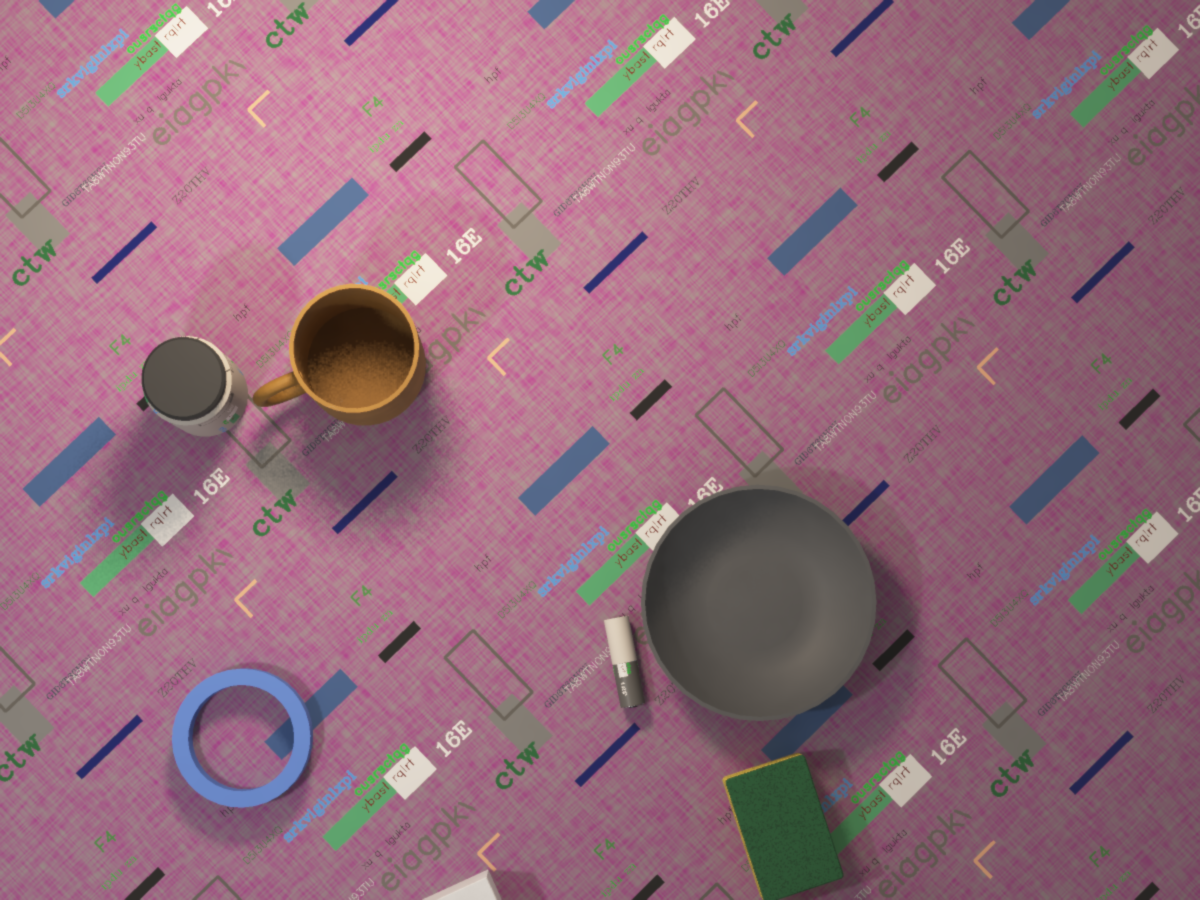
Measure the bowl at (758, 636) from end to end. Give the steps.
Real size ~ 16.9 cm
Endpoints: (758, 485), (758, 720)
Size in pixels = 720 - 485 = 235 px
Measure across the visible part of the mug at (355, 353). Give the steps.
Real size ~ 9.7 cm
Endpoints: (289, 341), (425, 367)
Size in pixels = sqrt((425 - 289)**2 + (367 - 341)**2) = 138 px
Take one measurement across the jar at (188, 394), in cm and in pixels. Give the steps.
Real size ~ 5.9 cm
Endpoints: (168, 421), (220, 352)
Size in pixels = sqrt((220 - 168)**2 + (421 - 352)**2) = 86 px
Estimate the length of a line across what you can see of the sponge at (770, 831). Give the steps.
Real size ~ 6.2 cm
Endpoints: (742, 841), (823, 814)
Size in pixels = sqrt((823 - 742)**2 + (841 - 814)**2) = 85 px
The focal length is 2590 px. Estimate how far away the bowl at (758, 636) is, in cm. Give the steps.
Distance = focal length * real size / size in pixels = 2590 * 16.9 / 235 = 186.3 cm
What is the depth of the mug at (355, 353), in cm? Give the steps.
Distance = focal length * real size / size in pixels = 2590 * 9.7 / 138 = 182.1 cm
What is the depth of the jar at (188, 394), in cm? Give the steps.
Distance = focal length * real size / size in pixels = 2590 * 5.9 / 86 = 177.7 cm
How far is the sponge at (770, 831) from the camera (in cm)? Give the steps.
Distance = focal length * real size / size in pixels = 2590 * 6.2 / 85 = 188.9 cm
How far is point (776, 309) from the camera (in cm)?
191.6
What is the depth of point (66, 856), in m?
1.88
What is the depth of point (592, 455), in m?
1.91
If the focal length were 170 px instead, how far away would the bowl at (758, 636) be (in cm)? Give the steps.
Distance = focal length * real size / size in pixels = 170 * 16.9 / 235 = 12.2 cm
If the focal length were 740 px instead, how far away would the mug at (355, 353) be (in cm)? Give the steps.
Distance = focal length * real size / size in pixels = 740 * 9.7 / 138 = 52.0 cm
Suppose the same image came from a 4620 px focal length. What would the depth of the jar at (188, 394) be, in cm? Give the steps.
Distance = focal length * real size / size in pixels = 4620 * 5.9 / 86 = 317.0 cm
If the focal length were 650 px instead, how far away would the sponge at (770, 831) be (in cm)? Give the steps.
Distance = focal length * real size / size in pixels = 650 * 6.2 / 85 = 47.4 cm
